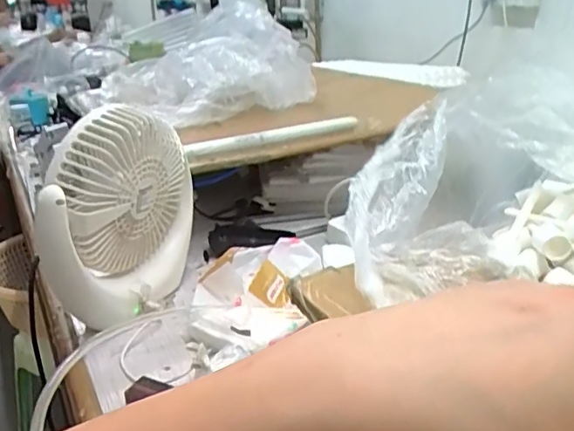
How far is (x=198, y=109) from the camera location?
0.85 meters

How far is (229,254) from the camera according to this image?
1.875 feet

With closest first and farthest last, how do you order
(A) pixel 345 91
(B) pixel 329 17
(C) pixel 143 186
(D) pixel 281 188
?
(C) pixel 143 186 → (D) pixel 281 188 → (A) pixel 345 91 → (B) pixel 329 17

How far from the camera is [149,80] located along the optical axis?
3.491 feet

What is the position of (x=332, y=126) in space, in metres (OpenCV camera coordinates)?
(0.065, -0.127, 0.780)

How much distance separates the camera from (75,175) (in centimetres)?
48.4

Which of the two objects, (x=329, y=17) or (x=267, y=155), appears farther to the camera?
(x=329, y=17)

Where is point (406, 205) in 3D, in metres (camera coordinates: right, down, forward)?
(0.094, -0.008, 0.429)

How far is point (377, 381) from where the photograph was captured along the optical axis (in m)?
0.15

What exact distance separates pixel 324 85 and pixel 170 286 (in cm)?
63.6

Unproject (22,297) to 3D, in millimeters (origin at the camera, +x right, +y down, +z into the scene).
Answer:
(-455, 140, 943)

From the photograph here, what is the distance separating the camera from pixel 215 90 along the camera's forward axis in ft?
2.85

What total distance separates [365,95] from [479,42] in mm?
544

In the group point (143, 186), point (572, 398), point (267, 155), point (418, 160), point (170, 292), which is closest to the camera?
point (572, 398)

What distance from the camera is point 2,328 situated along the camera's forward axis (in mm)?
1891

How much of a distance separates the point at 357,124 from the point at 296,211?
15.9 cm

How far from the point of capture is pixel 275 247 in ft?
1.88

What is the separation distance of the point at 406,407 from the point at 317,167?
2.487ft

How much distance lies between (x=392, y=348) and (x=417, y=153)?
12.66 inches

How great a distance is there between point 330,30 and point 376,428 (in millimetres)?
2317

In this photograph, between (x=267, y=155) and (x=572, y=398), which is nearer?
(x=572, y=398)

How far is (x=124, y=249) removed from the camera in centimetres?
55.4

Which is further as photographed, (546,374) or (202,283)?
(202,283)
